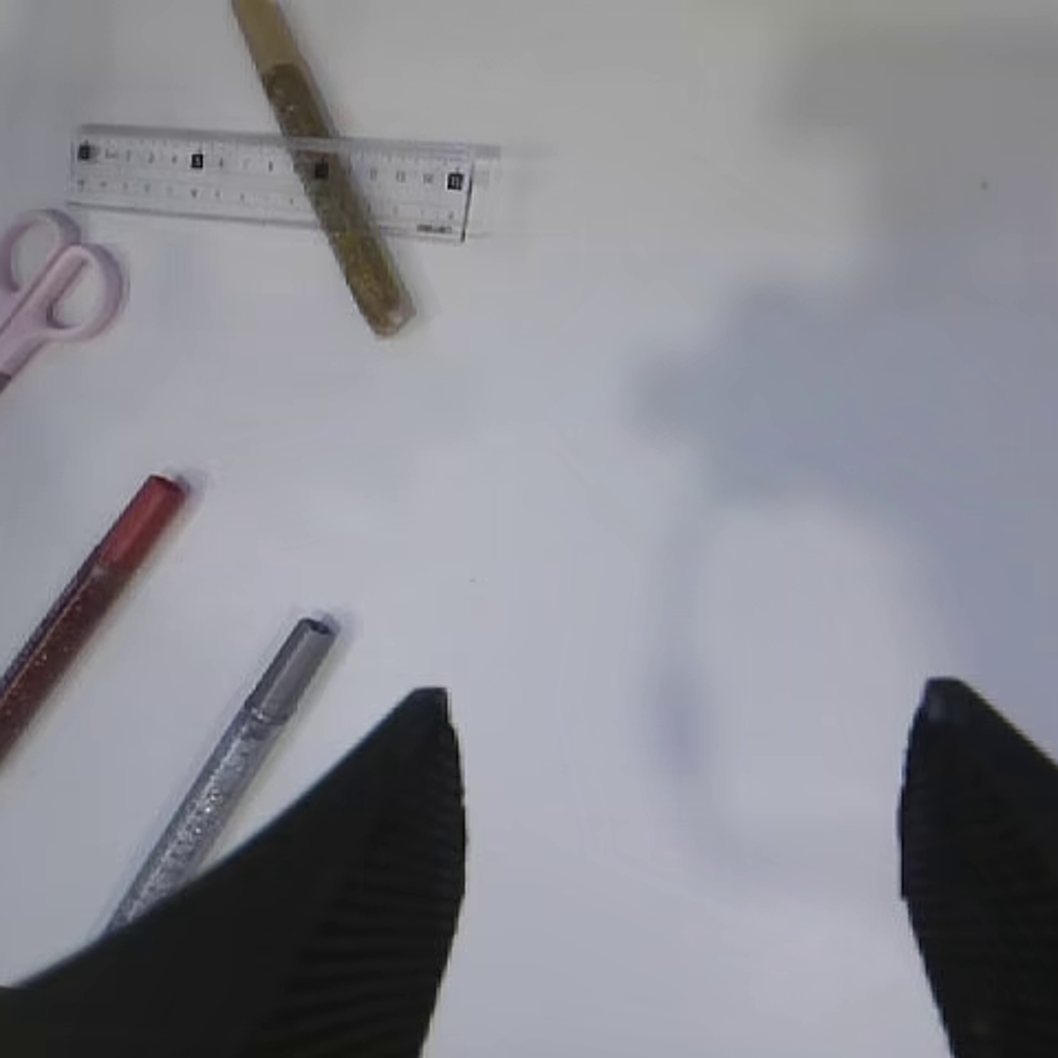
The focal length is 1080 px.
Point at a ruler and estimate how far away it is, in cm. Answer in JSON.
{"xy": [124, 166], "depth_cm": 38.1}
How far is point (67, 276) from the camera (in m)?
0.38
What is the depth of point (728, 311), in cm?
33.6
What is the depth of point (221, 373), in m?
0.37
